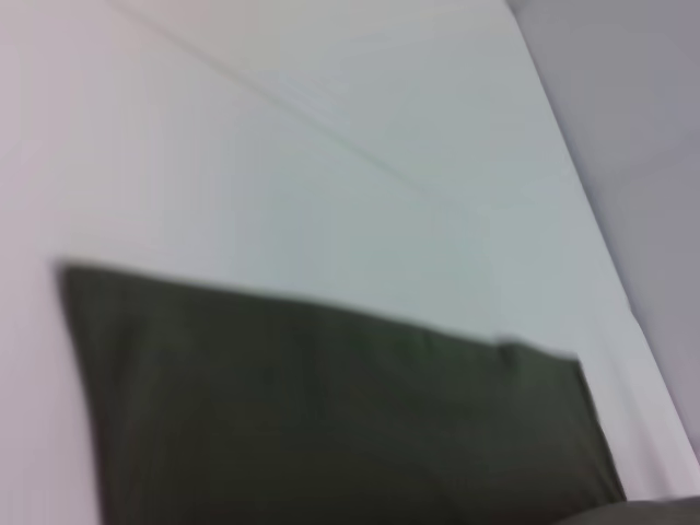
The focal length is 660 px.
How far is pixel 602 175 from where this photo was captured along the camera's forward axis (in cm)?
101.5

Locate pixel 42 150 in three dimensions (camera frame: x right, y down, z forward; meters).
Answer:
(-0.124, -0.048, 0.277)

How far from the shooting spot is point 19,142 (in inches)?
10.63

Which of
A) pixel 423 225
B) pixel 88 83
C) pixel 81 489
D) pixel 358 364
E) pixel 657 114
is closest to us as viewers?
pixel 81 489

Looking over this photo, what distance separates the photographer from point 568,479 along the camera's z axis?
1.719 feet

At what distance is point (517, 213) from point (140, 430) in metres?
0.56

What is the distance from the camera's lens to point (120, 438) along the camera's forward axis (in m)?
0.25

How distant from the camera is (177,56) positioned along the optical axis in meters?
0.38

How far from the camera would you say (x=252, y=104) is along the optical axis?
411 mm

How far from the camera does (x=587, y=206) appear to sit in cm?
101.0

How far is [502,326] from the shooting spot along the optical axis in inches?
22.00

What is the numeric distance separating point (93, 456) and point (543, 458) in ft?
1.20

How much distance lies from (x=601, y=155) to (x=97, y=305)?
3.022 feet

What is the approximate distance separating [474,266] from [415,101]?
173 millimetres

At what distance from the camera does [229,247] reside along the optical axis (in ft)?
1.10

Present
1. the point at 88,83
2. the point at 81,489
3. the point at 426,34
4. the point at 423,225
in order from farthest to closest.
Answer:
the point at 426,34, the point at 423,225, the point at 88,83, the point at 81,489

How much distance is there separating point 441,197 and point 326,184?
6.75 inches

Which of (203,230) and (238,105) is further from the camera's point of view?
(238,105)

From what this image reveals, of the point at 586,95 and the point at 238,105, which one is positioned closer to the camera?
the point at 238,105

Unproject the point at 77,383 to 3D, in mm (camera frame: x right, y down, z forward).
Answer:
(-96, 42, 244)

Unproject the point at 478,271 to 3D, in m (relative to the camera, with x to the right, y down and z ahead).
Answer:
(0.117, 0.004, 0.572)

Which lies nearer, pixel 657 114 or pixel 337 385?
pixel 337 385

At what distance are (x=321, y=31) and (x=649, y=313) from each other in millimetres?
646
